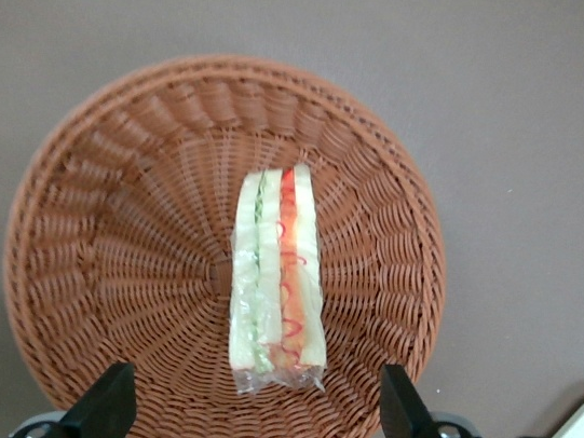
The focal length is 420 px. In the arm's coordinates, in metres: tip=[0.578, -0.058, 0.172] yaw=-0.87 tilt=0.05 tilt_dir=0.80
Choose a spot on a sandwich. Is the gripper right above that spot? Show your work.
Sandwich: at (276, 279)
Where the gripper would land: (272, 306)
Gap right in the picture ≈ 0.003 m
Gap up in the picture ≈ 0.016 m
Picture right, in the arm's axes = (cos(yaw), sin(yaw)) = (cos(-0.87), sin(-0.87)) = (0.645, -0.764)
Picture up, in the arm's axes = (-sin(yaw), cos(yaw)) = (0.764, 0.645)
Move = gap right × picture right + gap up × picture up = 0.003 × (0.645, -0.764) + 0.016 × (0.764, 0.645) = (0.014, 0.008) m
Target = tip + move = (0.578, -0.058) + (0.014, 0.008) = (0.592, -0.050) m
Distance to move = √(0.014² + 0.008²) = 0.016 m
Lined up (within 0.02 m)? 0.016 < 0.02, so yes
